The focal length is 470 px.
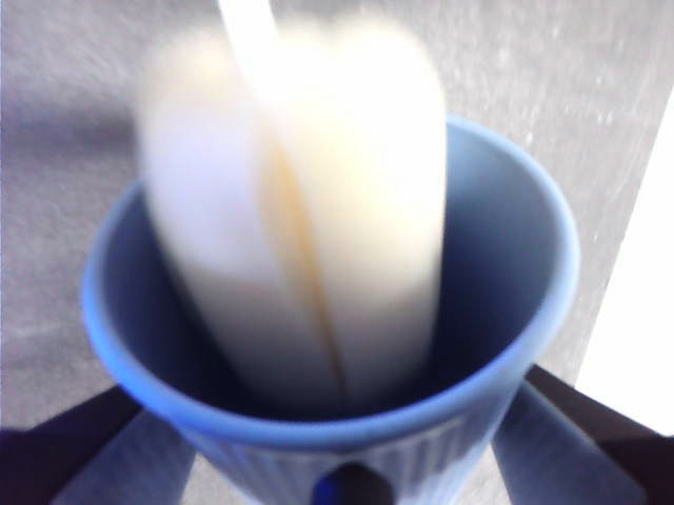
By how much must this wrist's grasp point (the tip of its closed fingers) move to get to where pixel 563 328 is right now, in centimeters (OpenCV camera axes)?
(26.9, 7.0, 45.4)

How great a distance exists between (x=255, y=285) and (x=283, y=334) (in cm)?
1.2

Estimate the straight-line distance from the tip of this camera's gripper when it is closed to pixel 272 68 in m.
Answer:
0.08

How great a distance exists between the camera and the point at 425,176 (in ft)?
0.35

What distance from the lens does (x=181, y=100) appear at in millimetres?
137

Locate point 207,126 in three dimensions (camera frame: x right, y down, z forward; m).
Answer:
(-0.031, -0.028, 0.107)

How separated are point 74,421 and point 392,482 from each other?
4.7cm

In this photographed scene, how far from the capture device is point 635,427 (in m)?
0.07

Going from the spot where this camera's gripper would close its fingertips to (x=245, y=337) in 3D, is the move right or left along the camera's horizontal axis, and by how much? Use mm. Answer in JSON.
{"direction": "left", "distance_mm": 21}

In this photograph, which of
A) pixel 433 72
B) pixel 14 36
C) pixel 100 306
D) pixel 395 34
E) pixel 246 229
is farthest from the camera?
pixel 433 72

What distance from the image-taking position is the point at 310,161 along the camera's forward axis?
103mm

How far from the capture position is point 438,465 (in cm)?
6.2

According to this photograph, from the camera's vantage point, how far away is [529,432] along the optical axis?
0.08 metres

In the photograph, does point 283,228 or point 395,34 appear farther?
point 395,34

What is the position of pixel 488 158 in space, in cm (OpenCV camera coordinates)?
(2.9, -1.9, 9.6)

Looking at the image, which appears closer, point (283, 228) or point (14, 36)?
point (283, 228)

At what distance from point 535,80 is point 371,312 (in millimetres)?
285

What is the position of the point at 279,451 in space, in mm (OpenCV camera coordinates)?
(-8, 25, 60)

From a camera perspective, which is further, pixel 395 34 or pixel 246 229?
pixel 395 34

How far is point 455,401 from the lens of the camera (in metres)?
0.06

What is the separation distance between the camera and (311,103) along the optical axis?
11.2 cm

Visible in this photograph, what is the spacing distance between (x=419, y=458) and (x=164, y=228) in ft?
0.21

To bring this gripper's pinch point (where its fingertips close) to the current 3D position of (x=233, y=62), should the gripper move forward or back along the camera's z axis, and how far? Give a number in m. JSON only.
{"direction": "forward", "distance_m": 0.028}

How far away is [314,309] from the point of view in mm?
97

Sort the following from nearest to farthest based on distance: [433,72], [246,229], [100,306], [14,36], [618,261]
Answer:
1. [100,306]
2. [246,229]
3. [14,36]
4. [433,72]
5. [618,261]

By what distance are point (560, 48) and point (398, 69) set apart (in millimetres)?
176

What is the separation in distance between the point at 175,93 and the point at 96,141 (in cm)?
2.8
